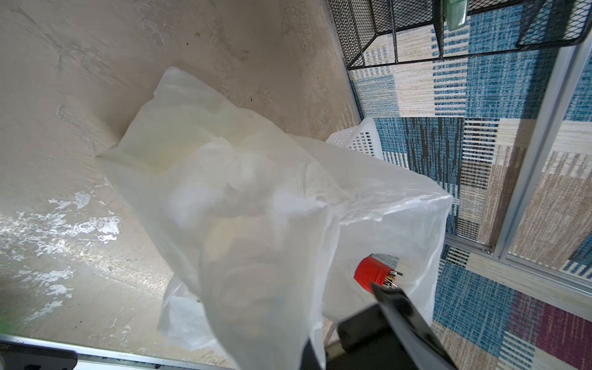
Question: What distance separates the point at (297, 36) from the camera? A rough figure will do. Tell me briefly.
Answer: Somewhere near 433 millimeters.

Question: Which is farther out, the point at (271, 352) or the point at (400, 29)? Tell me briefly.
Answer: That's the point at (400, 29).

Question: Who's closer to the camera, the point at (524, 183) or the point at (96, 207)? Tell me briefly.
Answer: The point at (96, 207), I think.

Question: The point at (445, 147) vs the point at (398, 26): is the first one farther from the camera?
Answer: yes

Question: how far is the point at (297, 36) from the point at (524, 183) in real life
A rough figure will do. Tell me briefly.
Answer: 625 millimeters or so.

